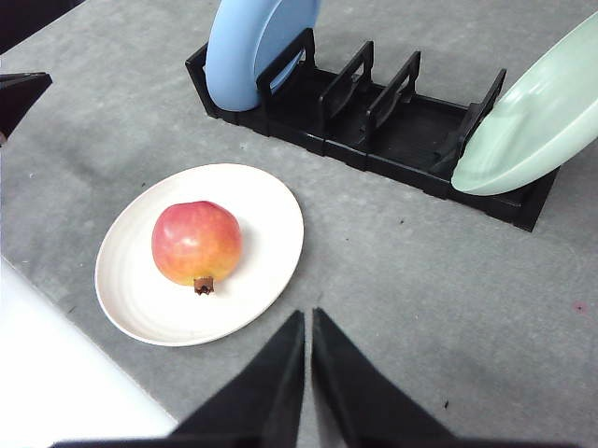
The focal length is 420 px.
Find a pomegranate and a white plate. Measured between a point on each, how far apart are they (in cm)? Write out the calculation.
Pomegranate: at (196, 237), depth ≈ 34.3 cm
White plate: at (159, 312), depth ≈ 38.4 cm
Offset across the image ≈ 8.2 cm
Depth offset = 38.4 - 34.3 = 4.1 cm
Total distance = √(offset across the image² + depth offset²) = √(8.2² + 4.1²) = 9.2 cm
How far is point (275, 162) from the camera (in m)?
0.486
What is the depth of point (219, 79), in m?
0.431
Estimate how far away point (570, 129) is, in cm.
26.1
